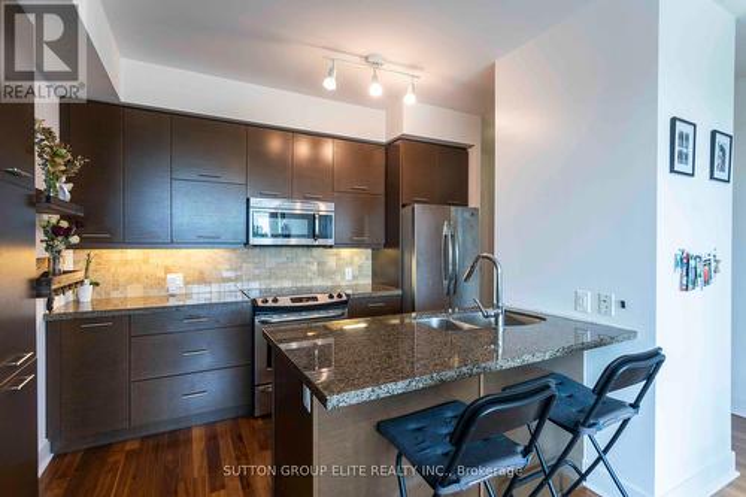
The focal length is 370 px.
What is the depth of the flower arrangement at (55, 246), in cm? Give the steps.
Edge pixels: (55, 215), (57, 274)
True span: about 36.2 cm
Span in pixels = sqrt((57 - 55)^2 + (274 - 215)^2) = 59 px
Depth = focal length * true span / span in pixels = 370 * 36.2 / 59 = 227.0 cm
